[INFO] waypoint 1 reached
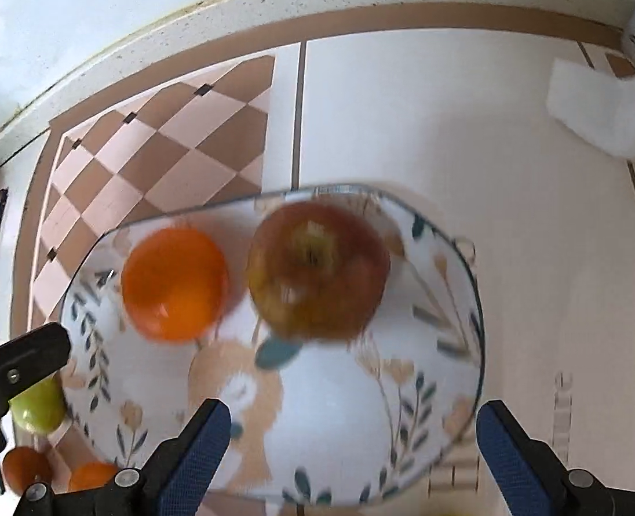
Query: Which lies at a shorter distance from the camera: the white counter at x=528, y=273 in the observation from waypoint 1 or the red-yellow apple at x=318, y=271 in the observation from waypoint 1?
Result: the red-yellow apple
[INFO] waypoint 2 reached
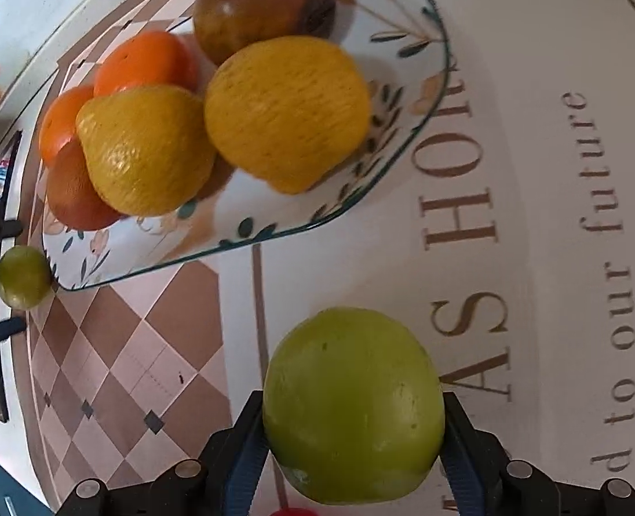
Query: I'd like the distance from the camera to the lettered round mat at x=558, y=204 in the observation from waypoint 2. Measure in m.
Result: 0.114 meters
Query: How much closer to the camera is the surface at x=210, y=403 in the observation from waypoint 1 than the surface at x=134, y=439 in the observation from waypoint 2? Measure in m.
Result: 0.078 meters
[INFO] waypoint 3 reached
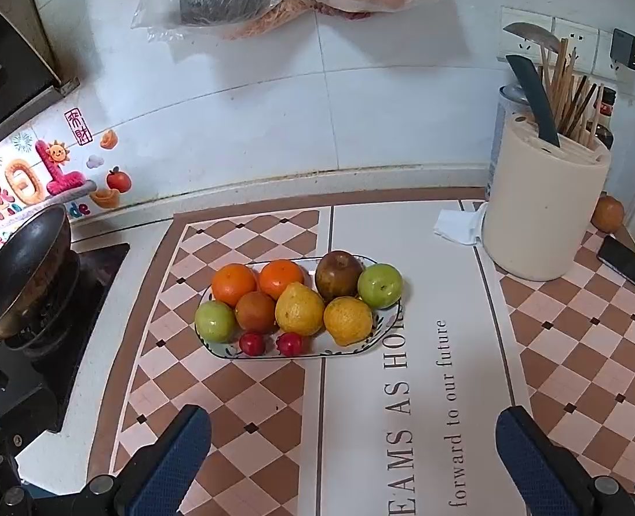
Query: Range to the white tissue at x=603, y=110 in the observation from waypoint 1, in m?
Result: 0.168 meters
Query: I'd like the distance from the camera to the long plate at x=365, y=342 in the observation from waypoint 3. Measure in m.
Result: 0.415 meters
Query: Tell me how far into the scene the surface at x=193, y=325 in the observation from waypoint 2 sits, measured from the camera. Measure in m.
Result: 0.172 meters
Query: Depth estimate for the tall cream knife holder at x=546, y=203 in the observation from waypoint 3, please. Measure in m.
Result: 0.367 meters
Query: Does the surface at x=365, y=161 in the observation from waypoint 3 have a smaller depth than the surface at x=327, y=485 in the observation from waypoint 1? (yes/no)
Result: no
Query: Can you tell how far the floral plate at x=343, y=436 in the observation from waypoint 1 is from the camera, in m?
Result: 0.167 meters
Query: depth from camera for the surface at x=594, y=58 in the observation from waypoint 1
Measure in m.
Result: 0.189 meters
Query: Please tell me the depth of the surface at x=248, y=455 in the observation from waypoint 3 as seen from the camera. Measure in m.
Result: 0.360 meters
